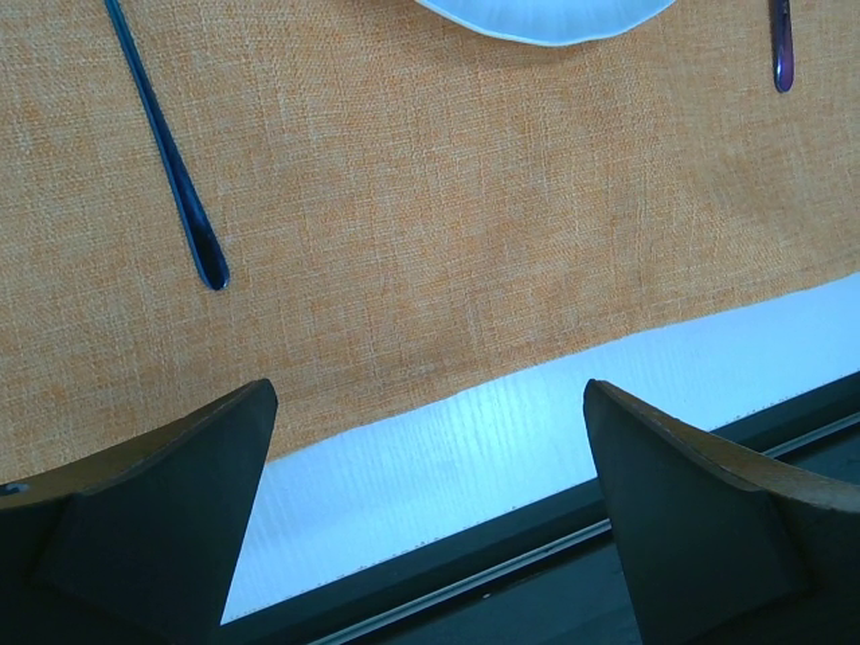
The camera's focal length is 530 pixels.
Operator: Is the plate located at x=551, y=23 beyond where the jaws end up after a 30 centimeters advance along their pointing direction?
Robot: nope
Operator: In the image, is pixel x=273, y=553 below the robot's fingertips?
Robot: Yep.
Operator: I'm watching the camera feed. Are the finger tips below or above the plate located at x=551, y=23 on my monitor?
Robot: In the photo, the finger tips are below the plate located at x=551, y=23.
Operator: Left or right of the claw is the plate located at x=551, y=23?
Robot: The answer is right.
